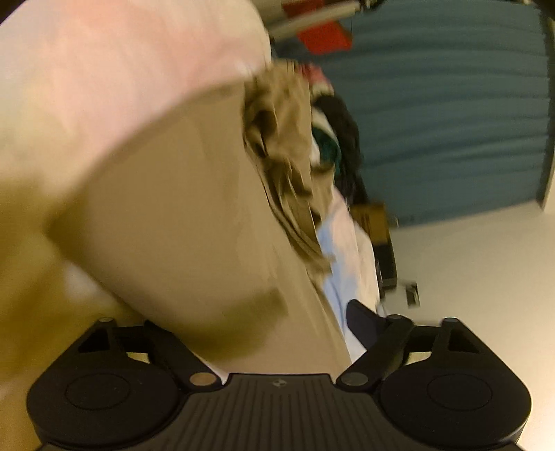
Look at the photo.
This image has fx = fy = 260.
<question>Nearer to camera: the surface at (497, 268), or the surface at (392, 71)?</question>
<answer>the surface at (392, 71)</answer>
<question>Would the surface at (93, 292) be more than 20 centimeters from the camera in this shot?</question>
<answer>nope</answer>
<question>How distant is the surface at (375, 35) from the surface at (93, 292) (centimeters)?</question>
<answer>~162.5 centimeters</answer>
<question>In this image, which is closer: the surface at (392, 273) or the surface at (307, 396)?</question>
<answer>the surface at (307, 396)</answer>
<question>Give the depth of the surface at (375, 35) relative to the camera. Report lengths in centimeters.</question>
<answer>~102.6 centimeters</answer>
